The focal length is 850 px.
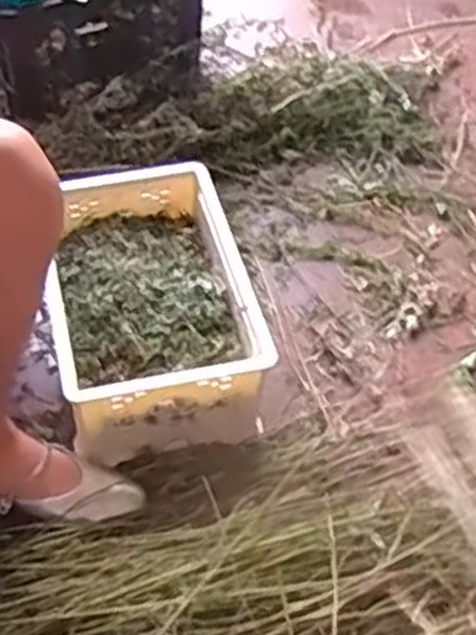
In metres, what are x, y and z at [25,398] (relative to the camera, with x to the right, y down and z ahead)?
(-0.282, 0.107, 1.104)

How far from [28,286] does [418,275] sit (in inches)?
28.57

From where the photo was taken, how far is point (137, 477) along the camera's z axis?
101.4cm

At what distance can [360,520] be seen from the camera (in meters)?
0.95

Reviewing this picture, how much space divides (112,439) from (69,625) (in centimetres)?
25.7

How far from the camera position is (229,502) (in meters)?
0.97

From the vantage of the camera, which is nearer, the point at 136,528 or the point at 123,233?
the point at 136,528

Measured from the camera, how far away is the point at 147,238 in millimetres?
1132

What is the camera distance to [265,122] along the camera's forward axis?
4.629 feet

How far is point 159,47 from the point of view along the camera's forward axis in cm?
134.7

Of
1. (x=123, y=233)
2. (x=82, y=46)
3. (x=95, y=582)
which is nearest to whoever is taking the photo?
(x=95, y=582)

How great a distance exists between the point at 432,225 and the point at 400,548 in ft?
1.91

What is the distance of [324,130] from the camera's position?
1.44 metres

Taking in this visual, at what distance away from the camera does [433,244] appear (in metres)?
1.32

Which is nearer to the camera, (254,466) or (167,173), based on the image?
(254,466)

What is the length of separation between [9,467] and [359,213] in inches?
27.53

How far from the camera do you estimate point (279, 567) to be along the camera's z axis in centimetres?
88.8

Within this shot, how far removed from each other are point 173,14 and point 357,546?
0.86 m

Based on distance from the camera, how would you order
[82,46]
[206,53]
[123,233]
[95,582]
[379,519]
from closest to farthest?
[95,582], [379,519], [123,233], [82,46], [206,53]

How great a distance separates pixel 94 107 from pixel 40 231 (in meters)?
0.65

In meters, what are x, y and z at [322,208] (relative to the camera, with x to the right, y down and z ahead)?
(0.128, -0.170, 1.354)

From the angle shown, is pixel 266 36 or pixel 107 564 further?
pixel 266 36

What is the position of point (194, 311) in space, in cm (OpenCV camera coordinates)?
(-5.5, -0.7, 103.4)
